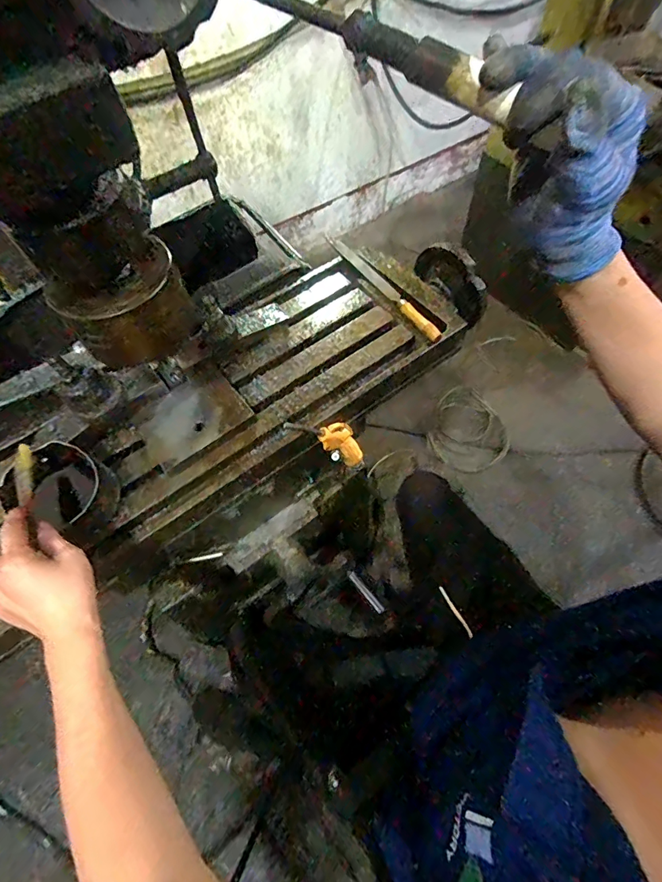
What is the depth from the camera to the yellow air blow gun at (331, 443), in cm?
61.6
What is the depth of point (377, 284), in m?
0.67
